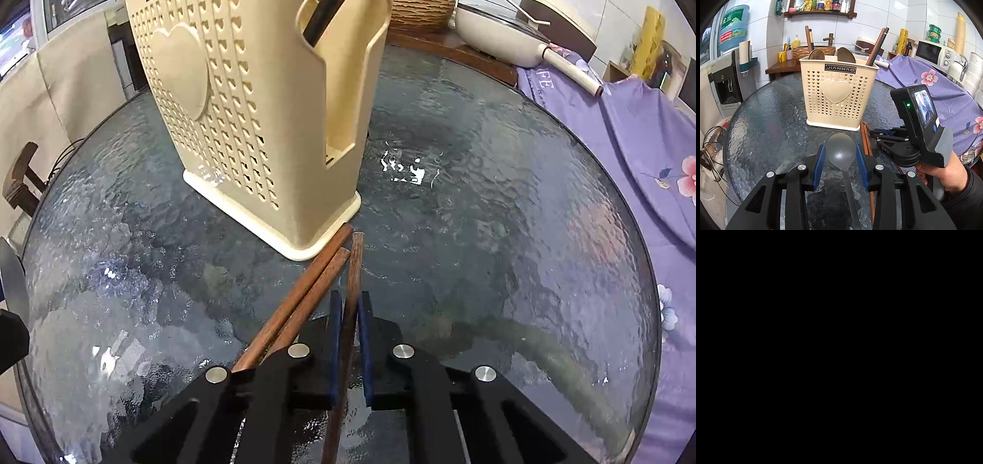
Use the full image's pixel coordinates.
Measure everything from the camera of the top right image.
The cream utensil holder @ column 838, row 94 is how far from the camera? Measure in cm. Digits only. 19.9
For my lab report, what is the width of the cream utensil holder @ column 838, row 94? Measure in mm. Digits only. 128
